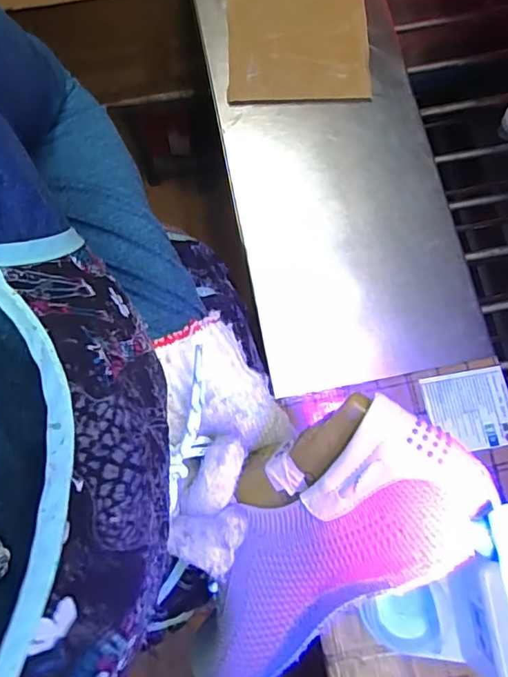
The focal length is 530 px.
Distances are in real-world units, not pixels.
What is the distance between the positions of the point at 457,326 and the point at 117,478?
0.484m

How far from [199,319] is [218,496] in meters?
0.092

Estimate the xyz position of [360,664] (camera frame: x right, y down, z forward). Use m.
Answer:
(0.095, 0.285, 0.543)

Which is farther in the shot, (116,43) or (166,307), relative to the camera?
(116,43)

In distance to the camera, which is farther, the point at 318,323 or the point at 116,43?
the point at 116,43

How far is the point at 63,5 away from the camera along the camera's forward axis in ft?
2.342

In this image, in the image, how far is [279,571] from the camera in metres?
0.294

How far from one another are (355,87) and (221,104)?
164 millimetres

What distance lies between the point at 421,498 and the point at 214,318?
5.51 inches

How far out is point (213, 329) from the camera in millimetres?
300

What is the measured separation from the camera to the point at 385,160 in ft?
1.947

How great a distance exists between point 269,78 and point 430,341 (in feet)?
1.169

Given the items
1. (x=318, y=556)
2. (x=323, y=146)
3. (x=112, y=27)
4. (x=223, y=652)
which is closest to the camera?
(x=318, y=556)

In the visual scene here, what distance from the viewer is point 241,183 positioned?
1.953 feet

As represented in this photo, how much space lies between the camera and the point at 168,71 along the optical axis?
3.035ft

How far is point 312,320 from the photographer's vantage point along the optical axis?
1.946ft

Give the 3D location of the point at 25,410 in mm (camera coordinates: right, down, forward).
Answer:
(-76, 21, 178)

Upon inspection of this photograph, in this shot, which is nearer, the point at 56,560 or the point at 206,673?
the point at 56,560

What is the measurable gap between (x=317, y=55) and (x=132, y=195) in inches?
16.24

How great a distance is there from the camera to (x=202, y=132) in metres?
1.219

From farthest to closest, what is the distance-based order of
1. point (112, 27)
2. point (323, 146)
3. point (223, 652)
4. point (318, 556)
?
point (112, 27) > point (323, 146) > point (223, 652) > point (318, 556)

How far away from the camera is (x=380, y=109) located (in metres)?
0.600

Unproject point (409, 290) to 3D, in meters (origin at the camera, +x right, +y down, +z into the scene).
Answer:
(0.169, -0.060, 0.581)
